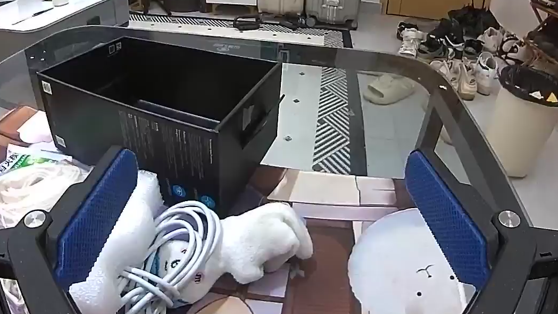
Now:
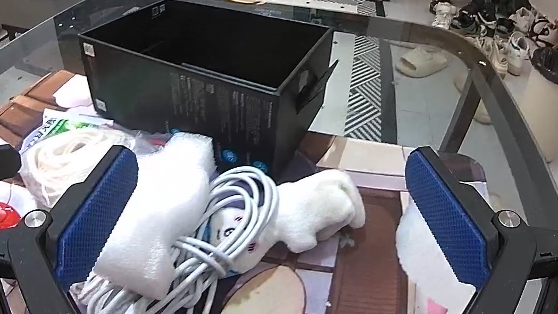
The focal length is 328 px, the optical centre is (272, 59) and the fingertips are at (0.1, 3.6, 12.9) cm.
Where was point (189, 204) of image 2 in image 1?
[131, 236]
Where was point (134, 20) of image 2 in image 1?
[91, 58]
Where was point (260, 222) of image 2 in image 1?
[204, 254]
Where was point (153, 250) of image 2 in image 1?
[100, 278]
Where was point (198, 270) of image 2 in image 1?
[144, 299]
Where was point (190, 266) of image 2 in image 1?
[136, 296]
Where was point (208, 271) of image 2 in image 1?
[155, 300]
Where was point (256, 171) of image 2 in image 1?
[200, 205]
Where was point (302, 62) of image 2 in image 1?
[245, 99]
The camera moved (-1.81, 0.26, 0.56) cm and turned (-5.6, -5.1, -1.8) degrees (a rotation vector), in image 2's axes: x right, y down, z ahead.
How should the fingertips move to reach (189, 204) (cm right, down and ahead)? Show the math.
Same point in image 1: (131, 236)
Lens distortion: too large to triangulate
Estimated depth: about 13.5 cm
Right of the camera: about -3.8 cm
Down from the camera: about 6.6 cm
Offset = (right, down, depth) - fingertips = (-3.8, 6.6, 13.5) - (0.1, 3.6, 12.9) = (-3.9, 3.0, 0.6) cm
Between the fingers? no
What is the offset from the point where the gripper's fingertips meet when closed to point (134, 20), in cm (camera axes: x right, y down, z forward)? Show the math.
Same point in image 1: (91, 58)
Lens distortion: too large to triangulate
Estimated depth: about 28.5 cm
Right of the camera: about -12.8 cm
Down from the camera: about -3.6 cm
Offset = (right, down, depth) - fingertips = (-12.8, -3.6, 28.5) - (0.1, 3.6, 12.9) = (-12.9, -7.2, 15.6) cm
Between the fingers? no
